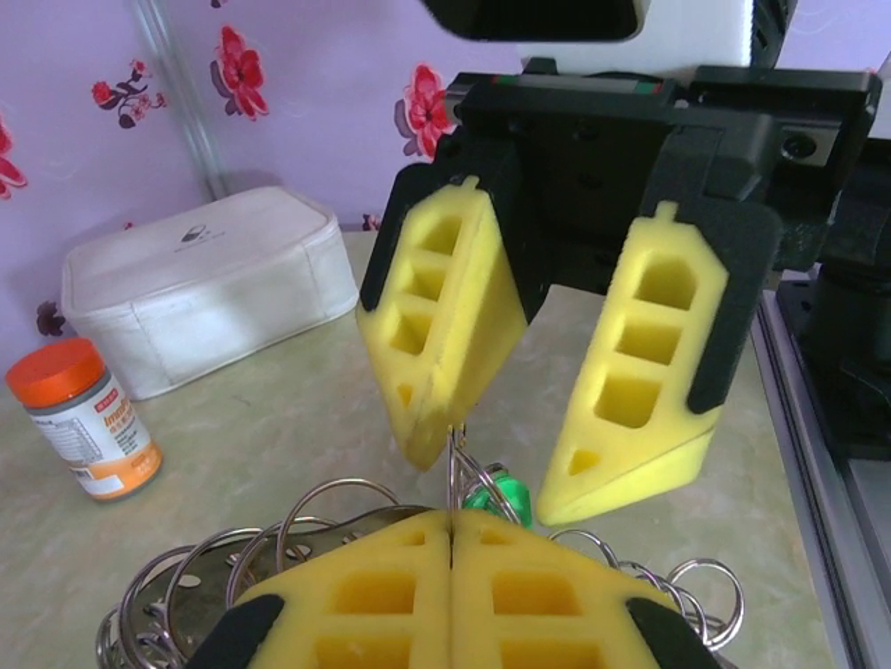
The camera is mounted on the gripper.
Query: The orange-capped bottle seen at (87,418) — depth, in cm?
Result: Around 34.9 centimeters
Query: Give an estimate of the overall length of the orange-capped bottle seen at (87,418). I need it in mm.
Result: Around 113 millimeters
